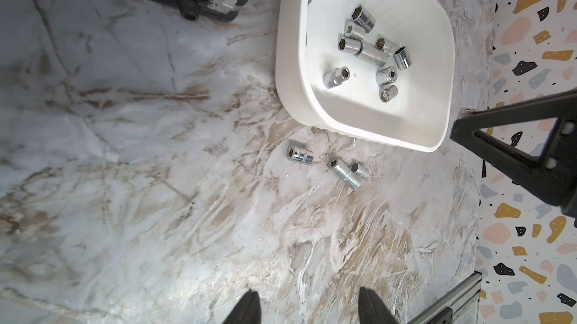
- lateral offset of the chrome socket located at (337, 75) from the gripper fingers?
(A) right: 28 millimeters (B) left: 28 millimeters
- A
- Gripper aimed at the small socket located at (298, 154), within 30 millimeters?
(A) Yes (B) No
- A
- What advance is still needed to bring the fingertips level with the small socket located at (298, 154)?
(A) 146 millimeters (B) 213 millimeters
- A
